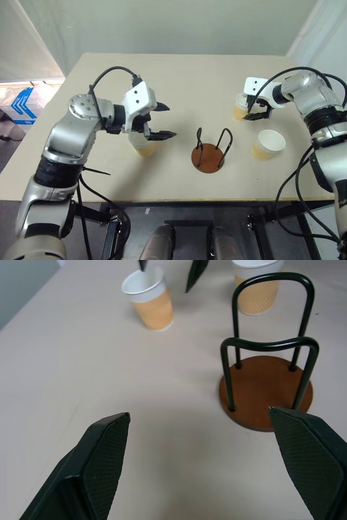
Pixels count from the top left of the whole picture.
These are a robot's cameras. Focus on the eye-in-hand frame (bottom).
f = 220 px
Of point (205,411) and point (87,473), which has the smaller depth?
Point (87,473)
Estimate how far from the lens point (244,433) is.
About 23.5 cm
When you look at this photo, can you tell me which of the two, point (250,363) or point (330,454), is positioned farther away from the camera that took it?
Point (250,363)
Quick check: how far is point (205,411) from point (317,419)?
About 18.6 cm
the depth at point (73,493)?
About 5.9 cm
